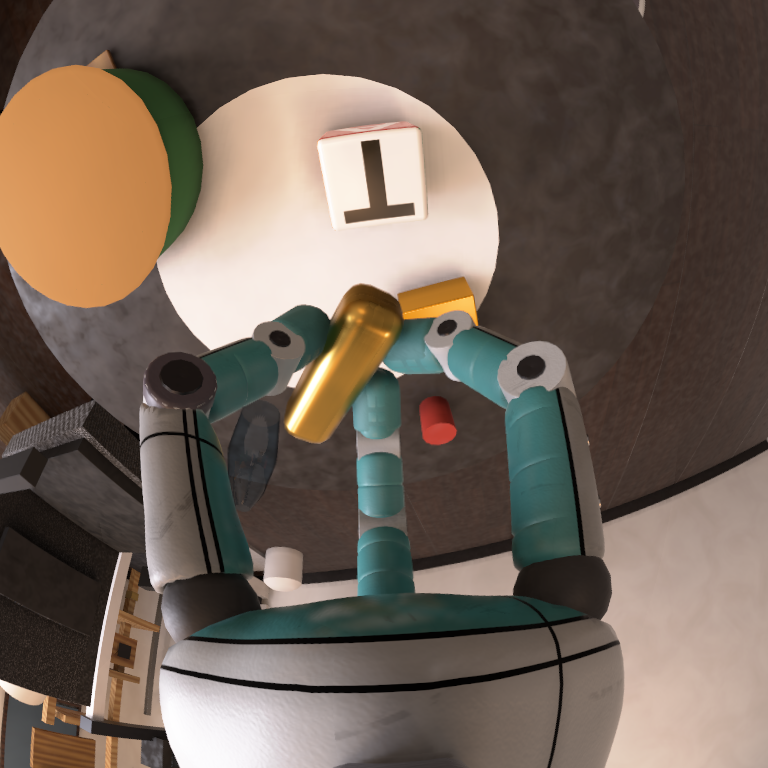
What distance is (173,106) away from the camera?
10.35 inches

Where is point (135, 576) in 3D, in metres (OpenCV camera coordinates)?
(-1.825, 1.413, 2.097)

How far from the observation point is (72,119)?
0.646 feet

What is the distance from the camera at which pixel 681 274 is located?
1048 millimetres

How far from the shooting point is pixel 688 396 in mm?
1528

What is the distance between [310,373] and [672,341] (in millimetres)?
1710

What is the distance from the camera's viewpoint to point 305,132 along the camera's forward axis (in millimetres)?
329

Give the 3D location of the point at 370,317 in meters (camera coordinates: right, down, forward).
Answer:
(-0.003, -0.017, 0.094)

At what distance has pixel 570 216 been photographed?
40.4cm

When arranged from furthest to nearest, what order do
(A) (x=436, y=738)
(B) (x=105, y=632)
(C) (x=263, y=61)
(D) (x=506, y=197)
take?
(B) (x=105, y=632)
(D) (x=506, y=197)
(C) (x=263, y=61)
(A) (x=436, y=738)

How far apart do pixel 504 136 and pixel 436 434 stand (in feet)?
1.407

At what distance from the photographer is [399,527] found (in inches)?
4.34

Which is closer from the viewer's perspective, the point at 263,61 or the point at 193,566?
the point at 193,566

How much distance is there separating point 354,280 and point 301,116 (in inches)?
8.29

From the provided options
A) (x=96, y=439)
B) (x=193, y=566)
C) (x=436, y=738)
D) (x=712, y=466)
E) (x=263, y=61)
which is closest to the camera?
(x=436, y=738)

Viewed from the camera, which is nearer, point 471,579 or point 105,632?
point 105,632

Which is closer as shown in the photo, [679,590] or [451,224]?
[451,224]

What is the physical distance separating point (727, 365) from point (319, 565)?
9.633 feet

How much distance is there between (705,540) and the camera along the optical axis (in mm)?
1857

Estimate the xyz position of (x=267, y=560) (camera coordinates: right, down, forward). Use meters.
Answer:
(-0.779, 1.180, 2.251)

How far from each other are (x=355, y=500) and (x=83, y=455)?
1.407m

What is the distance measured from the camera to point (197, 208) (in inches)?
14.64

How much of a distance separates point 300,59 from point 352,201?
176 mm
